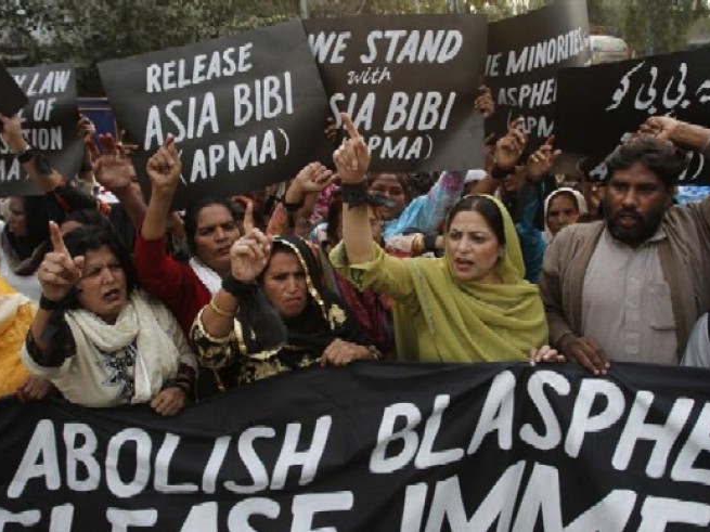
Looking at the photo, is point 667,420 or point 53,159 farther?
point 53,159

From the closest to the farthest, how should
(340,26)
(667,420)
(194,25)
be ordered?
(667,420)
(340,26)
(194,25)

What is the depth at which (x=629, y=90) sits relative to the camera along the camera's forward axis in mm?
3920

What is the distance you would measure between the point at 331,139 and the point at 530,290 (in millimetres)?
1120

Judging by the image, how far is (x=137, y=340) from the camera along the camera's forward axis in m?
3.07

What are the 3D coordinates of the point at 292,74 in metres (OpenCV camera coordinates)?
(-0.26, -0.80, 3.67)

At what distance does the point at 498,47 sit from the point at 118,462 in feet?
8.73

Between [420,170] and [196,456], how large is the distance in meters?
1.55

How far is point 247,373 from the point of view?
10.1 feet

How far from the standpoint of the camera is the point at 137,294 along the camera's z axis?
10.5 feet

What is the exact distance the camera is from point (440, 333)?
312 centimetres

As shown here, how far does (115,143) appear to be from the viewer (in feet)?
12.0

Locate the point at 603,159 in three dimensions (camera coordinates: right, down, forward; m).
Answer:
(1.11, -0.48, 3.95)

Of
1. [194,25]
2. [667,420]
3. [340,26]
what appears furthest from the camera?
[194,25]

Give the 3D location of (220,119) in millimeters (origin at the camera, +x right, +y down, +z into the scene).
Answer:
(-557, -606, 3622)

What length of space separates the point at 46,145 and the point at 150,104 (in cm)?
111

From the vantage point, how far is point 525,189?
4.08 metres

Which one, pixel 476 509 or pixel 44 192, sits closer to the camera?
pixel 476 509

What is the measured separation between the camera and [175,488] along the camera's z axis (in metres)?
3.06

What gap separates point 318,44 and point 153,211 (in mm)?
1111

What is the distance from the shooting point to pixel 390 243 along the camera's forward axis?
434 cm

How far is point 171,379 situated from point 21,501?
68cm

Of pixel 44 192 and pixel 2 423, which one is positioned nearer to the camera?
pixel 2 423
